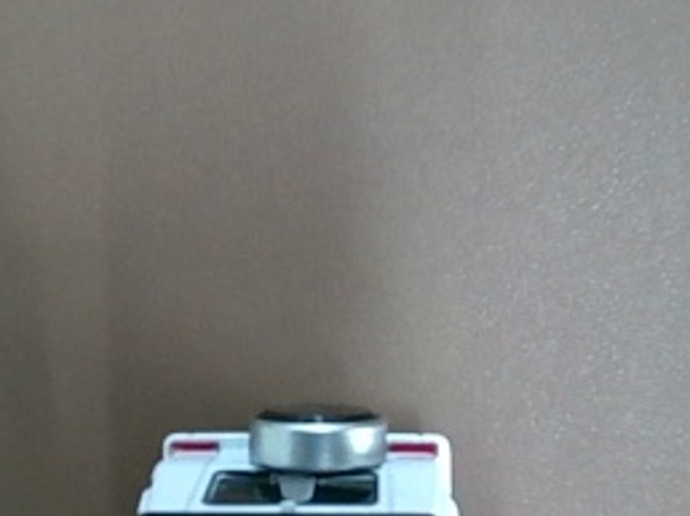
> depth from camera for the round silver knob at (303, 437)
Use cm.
15.2 centimeters or so.
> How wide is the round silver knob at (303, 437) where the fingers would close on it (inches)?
Roughly 0.4 inches.
